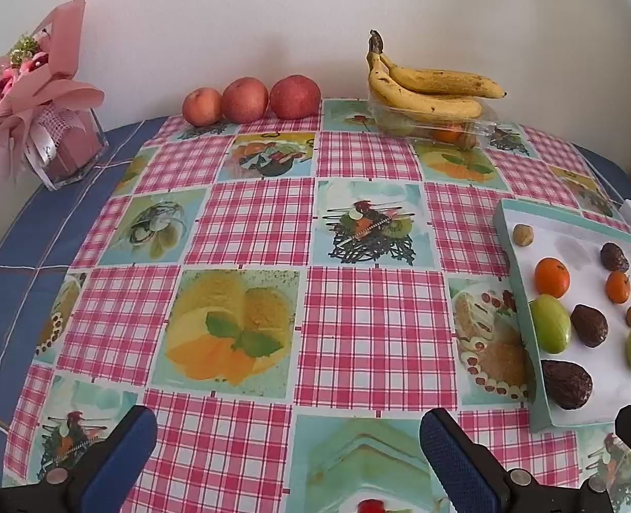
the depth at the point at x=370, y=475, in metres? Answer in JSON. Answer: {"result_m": 0.174}
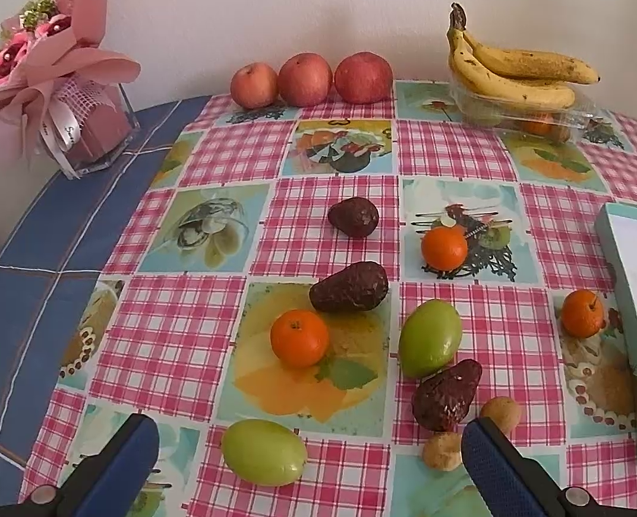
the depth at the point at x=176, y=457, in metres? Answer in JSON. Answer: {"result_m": 0.212}
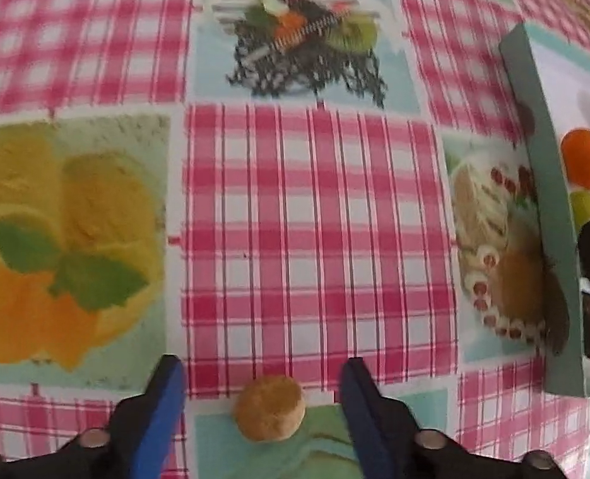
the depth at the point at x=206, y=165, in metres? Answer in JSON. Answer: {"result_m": 0.158}
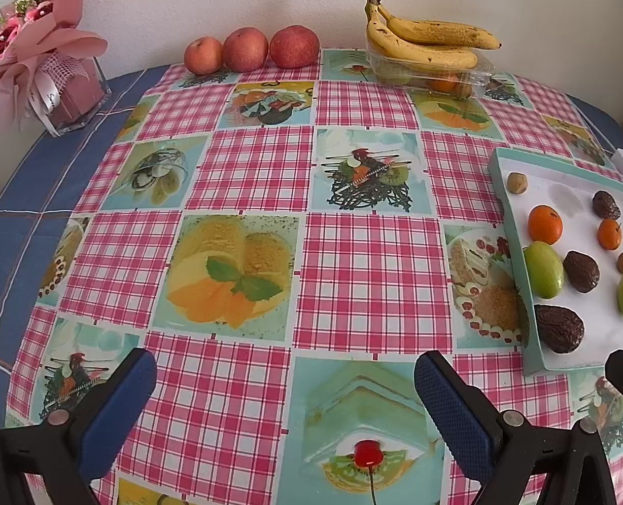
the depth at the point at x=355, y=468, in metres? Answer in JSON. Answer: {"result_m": 0.174}
